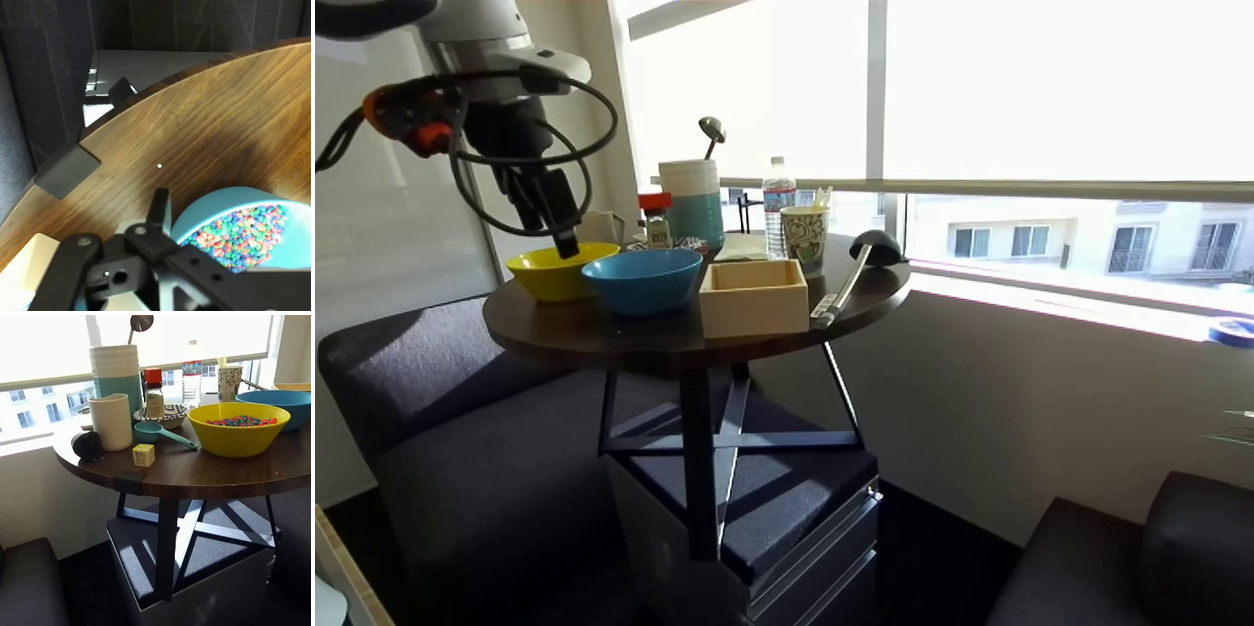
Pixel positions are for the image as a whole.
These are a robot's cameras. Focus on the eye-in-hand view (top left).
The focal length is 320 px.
lens-to-point 111,155 distance:
272 millimeters
the tabletop at 216,134 z distance from camera:
275 millimeters
depth at the blue bowl at 300,241:
308 millimeters
measured distance the tabletop at 216,134 to the blue bowl at 300,241:
146 millimeters
